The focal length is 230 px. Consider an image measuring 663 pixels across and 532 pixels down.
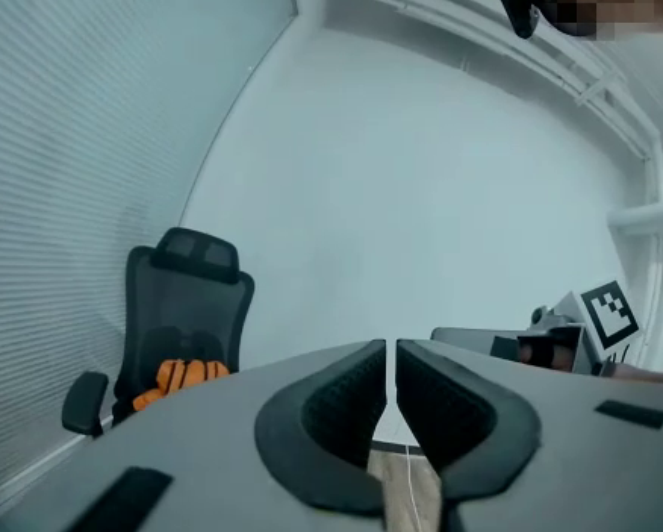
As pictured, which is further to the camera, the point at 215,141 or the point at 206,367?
the point at 215,141

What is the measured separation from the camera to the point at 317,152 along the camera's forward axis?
1139 mm

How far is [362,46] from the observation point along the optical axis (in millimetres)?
1147

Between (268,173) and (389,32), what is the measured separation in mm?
1418

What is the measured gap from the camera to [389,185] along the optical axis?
1110 mm

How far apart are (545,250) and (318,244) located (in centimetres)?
139.3

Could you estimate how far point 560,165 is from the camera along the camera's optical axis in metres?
1.024

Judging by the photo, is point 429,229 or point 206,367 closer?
point 206,367

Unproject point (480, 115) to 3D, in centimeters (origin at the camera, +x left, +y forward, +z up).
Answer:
(-94.7, 108.1, 98.3)

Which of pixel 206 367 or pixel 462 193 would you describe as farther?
pixel 462 193

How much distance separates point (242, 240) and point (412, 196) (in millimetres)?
894

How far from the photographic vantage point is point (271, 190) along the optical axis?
3.751 ft

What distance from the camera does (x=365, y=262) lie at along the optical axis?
1104 mm

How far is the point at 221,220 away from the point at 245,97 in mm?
651

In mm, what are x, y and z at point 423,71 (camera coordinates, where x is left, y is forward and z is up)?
(-555, 1112, 1303)

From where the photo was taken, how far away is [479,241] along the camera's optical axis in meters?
1.077

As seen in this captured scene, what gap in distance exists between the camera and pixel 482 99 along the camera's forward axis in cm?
107.9
